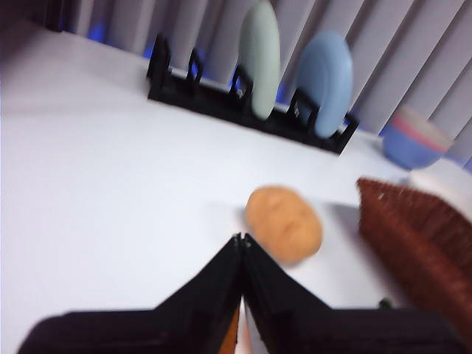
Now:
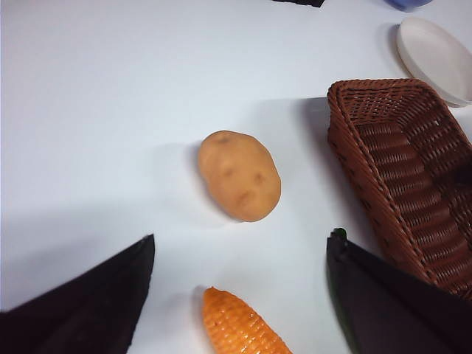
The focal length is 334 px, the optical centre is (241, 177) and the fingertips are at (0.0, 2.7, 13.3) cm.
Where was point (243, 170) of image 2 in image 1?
[290, 203]
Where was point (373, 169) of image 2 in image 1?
[403, 224]
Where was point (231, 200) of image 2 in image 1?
[277, 230]
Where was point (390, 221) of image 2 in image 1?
[423, 264]
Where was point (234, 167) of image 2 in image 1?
[282, 201]
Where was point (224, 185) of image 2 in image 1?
[272, 216]
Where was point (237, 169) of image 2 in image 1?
[285, 201]
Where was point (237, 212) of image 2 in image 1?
[283, 245]
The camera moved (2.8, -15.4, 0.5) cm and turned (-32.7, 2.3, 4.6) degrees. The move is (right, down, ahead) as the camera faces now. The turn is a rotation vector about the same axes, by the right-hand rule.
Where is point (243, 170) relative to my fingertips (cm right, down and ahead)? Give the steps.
Match in image 1: (290, 203)
Lens distortion: small
With the camera's turn undone = (290, 203) rotated by (32.7, -2.3, -4.6) degrees = (275, -6)
Parallax in y = -6 - 170 = -176 px
Pixels from centre = -6 - 177 = -183 px
Depth = (focal length * move down - pixels from centre * move ahead) / parallax = (334 * (-15.4) - (-183) * 0.5) / (-176) = (-5143.6 - (-91.5)) / (-176) = -5052.1 / (-176) = 28.7 cm
Right of the camera = (x - centre x) * depth / focal length = (243 - 241) * 28.7 / 334 = 0.2 cm
Down from the camera = (y - centre y) * depth / focal length = (170 - 177) * 28.7 / 334 = -0.6 cm
From the fingertips = (right, down, depth) - fingertips = (0.2, -0.6, 28.7) - (0.0, 2.7, 13.3) = (0.2, -3.3, 15.4) cm
Would closing now pinch that exact spot? no
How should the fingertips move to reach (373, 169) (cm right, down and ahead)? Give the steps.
Match in image 1: (403, 224)
Lens distortion: small
With the camera's turn undone = (403, 224) rotated by (32.7, -2.3, -4.6) degrees = (397, 10)
Parallax in y = 10 - 169 = -159 px
Pixels from centre = 10 - 177 = -167 px
Depth = (focal length * move down - pixels from centre * move ahead) / parallax = (334 * (-15.4) - (-167) * 0.5) / (-159) = (-5143.6 - (-83.5)) / (-159) = -5060.1 / (-159) = 31.8 cm
Right of the camera = (x - centre x) * depth / focal length = (373 - 241) * 31.8 / 334 = 12.6 cm
Down from the camera = (y - centre y) * depth / focal length = (169 - 177) * 31.8 / 334 = -0.8 cm
From the fingertips = (right, down, depth) - fingertips = (12.6, -0.8, 31.8) - (0.0, 2.7, 13.3) = (12.6, -3.5, 18.5) cm
Would closing now pinch that exact spot? no
